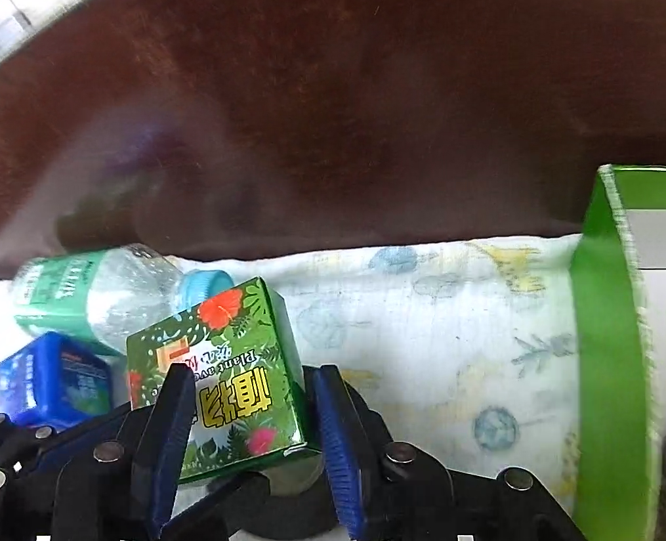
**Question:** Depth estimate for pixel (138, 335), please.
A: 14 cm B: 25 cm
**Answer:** A

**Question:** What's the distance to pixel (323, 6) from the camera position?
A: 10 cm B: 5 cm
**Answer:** A

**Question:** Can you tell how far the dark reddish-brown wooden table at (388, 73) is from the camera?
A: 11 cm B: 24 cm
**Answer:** A

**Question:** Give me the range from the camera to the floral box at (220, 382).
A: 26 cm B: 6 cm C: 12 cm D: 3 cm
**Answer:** C

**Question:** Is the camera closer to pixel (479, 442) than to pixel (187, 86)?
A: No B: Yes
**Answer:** A

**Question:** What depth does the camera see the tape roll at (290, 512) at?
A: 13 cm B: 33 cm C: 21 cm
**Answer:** A

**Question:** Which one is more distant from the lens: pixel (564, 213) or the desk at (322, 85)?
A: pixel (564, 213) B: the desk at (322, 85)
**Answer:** A

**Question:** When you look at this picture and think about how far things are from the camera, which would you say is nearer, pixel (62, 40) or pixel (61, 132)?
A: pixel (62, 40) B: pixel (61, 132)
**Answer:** A

